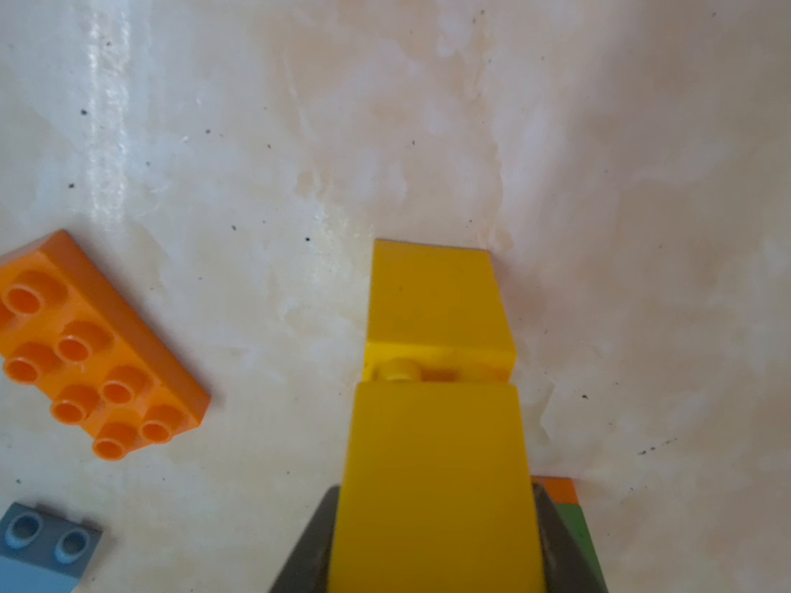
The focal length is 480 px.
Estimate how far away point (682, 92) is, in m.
0.118
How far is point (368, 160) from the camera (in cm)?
12.1
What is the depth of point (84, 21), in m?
0.101
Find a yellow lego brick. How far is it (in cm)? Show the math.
Position in the image: (437, 573)
Opposite edges: (337, 514), (536, 516)
Apparent size = √((536 - 337)² + (516 - 514)²) = 199 px
True size ≈ 2.9 cm
Depth = focal length · true size / apparent size = 480 · 2.9 / 199 = 7.0 cm
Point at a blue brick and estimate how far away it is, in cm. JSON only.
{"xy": [26, 571], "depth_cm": 16.5}
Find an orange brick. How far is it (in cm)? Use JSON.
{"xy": [35, 302], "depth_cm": 12.0}
